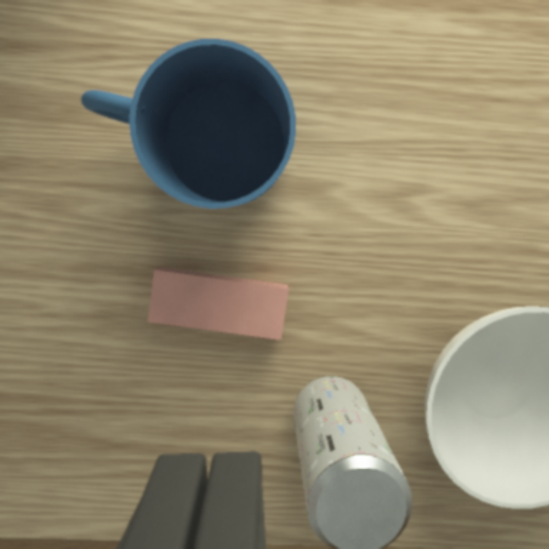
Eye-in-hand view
fingertips to the mug at (208, 122): 31.2 cm
the can at (348, 468) forward distance from tips along the gripper's axis: 15.9 cm
the can at (348, 468) lateral offset from jaws: Right 4.7 cm
